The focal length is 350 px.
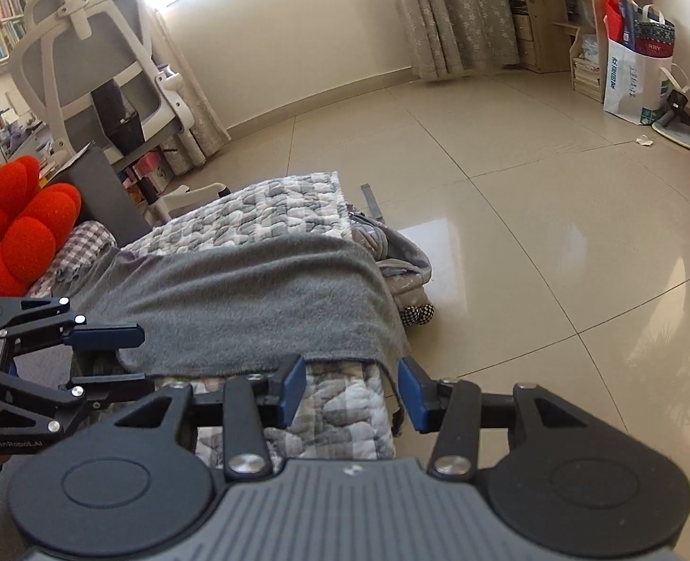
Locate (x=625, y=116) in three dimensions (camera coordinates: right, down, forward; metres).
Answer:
(1.153, -0.675, 0.974)

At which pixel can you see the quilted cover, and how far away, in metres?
[272,210], 0.309 metres

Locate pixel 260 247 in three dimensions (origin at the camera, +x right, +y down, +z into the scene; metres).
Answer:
(-0.064, -0.025, 0.261)

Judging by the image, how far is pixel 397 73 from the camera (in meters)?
1.86

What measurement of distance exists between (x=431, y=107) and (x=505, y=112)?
1.224 feet

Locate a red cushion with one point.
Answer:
(21, 220)

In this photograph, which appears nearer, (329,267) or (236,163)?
(329,267)

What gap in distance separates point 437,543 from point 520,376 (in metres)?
0.58

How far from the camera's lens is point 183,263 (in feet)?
0.92

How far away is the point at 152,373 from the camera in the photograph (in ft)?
0.67

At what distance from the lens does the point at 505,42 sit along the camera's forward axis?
5.033 feet

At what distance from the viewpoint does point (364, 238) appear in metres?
0.61

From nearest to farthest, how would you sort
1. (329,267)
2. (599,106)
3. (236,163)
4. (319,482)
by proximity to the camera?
(319,482) → (329,267) → (599,106) → (236,163)

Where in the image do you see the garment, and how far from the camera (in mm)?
[253, 305], 225 mm

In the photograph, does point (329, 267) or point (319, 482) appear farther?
point (329, 267)

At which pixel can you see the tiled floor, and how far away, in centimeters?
(535,248), 71.4 centimeters

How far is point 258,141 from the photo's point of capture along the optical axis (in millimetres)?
1874

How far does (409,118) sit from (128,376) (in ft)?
5.13

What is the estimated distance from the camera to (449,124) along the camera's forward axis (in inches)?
51.14

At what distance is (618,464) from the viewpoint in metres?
0.04

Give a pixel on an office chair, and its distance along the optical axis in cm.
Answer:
(98, 69), 75.1 cm

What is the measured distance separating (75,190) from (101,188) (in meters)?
0.13
